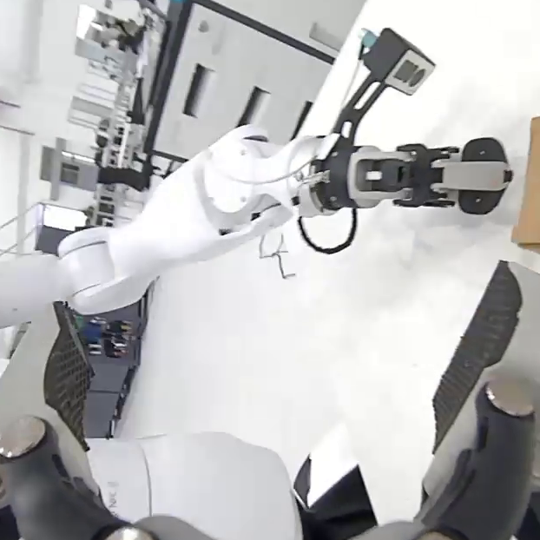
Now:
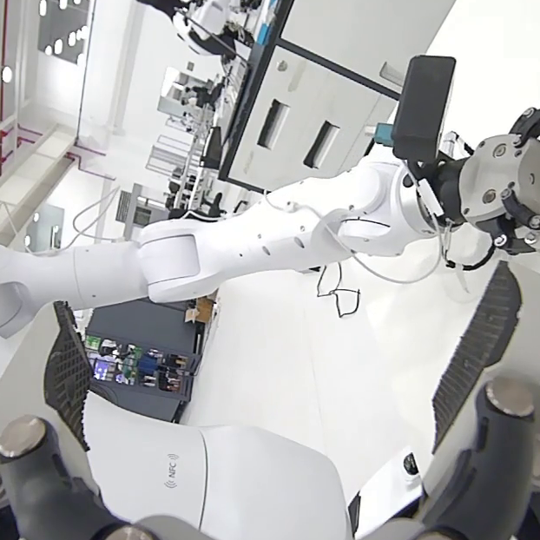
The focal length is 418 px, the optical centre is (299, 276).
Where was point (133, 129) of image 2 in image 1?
[49, 77]
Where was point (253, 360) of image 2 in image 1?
[202, 322]
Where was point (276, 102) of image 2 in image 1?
[199, 66]
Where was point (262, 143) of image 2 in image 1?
[188, 112]
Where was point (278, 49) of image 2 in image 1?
[197, 8]
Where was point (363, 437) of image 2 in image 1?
[313, 396]
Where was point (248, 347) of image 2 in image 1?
[195, 309]
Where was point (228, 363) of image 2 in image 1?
[176, 325]
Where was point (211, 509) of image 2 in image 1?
hidden
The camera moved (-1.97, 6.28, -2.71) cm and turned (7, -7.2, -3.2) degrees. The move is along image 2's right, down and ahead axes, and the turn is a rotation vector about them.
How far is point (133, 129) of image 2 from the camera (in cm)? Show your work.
In image 1: (49, 77)
Lens distortion: too large to triangulate
Depth ≈ 626.1 cm
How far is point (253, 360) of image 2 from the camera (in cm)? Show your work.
In image 1: (202, 322)
Lens distortion: small
Corrected for the turn = (202, 322) rotated by (-7, 7.2, 3.2) degrees = (251, 369)
Shift in y = 369 - 360 = 9 px, too small to triangulate
Depth ≈ 321.2 cm
